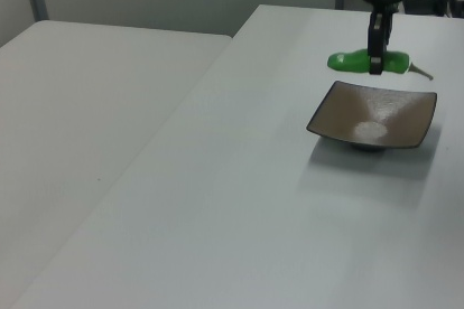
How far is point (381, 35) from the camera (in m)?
1.13
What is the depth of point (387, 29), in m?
1.17
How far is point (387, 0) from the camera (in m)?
1.13
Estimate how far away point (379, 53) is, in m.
1.17
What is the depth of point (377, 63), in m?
1.20
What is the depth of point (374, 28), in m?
1.13
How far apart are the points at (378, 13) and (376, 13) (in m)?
0.004
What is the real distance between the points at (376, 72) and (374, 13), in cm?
10.8
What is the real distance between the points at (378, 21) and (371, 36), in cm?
2.6
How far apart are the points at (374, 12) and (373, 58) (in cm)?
8.4
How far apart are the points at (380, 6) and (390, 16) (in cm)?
3.4
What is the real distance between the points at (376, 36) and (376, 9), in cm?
4.5
